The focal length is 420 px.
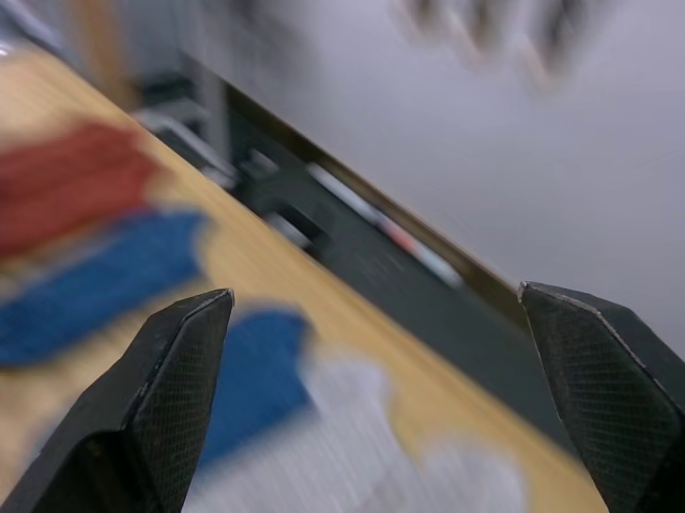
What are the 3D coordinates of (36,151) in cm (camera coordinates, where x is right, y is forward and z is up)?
(-30.1, 41.2, 10.9)

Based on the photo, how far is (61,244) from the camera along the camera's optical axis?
352 millimetres

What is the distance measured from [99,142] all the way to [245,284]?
234 millimetres

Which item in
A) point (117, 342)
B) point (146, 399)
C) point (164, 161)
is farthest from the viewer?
point (164, 161)

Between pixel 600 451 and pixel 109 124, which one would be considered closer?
pixel 600 451

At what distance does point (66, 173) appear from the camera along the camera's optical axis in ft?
1.303

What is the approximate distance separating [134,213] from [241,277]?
0.121 m

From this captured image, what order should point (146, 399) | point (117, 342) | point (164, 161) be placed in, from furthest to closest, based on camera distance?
point (164, 161)
point (117, 342)
point (146, 399)

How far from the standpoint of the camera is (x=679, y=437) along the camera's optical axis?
2.23 inches

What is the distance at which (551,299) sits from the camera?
0.091 meters

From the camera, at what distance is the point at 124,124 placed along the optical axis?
18.33 inches

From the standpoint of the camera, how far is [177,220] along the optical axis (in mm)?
385

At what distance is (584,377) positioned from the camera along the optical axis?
7.7 centimetres

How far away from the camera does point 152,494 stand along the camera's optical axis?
63mm

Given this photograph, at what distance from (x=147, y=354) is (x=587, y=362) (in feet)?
0.256

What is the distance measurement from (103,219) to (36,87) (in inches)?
12.07

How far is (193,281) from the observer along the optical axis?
0.344m

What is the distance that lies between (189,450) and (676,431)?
3.01 inches

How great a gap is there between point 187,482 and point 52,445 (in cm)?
2.6

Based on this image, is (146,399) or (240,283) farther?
(240,283)

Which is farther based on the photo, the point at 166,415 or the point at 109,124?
the point at 109,124

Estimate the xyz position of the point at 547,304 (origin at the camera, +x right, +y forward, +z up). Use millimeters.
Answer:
(46, 92, -10)

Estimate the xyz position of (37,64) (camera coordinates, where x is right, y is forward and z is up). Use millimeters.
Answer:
(-420, 576, 273)
